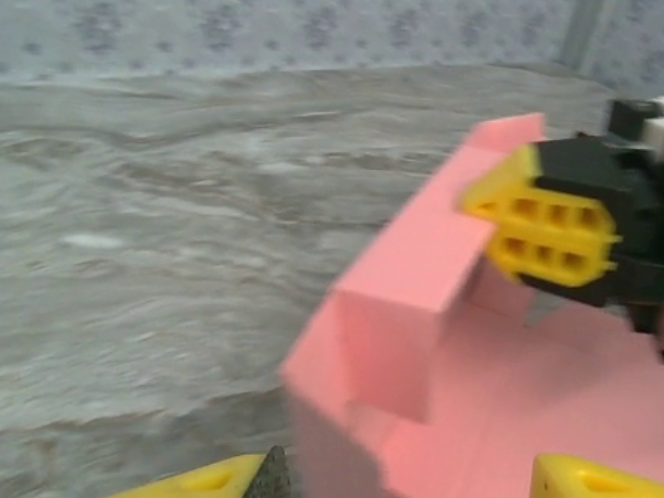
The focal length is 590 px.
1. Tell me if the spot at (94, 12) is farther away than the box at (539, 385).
yes
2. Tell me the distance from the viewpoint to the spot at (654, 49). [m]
Roughly 0.755 m from the viewpoint.
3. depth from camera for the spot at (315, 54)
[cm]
The camera is 69.2 cm from the spot at (315, 54).
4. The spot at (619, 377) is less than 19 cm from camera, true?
no
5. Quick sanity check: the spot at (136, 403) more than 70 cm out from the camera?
no
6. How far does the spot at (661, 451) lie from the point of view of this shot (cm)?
That's 27.2 cm.
